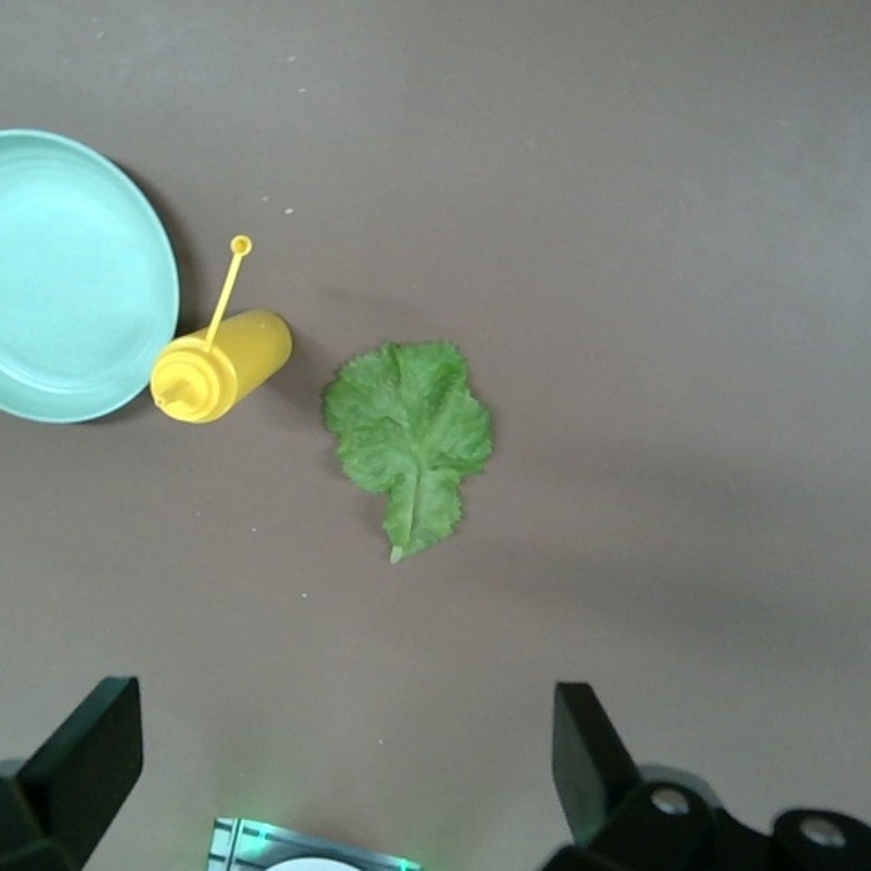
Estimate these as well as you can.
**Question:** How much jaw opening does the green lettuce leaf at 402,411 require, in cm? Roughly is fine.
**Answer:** 11 cm.

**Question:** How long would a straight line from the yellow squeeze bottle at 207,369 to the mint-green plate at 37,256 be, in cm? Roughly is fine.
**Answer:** 23 cm.

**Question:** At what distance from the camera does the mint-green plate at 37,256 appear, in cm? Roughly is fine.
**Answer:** 50 cm.

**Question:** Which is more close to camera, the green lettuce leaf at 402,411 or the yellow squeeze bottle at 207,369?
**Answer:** The yellow squeeze bottle.

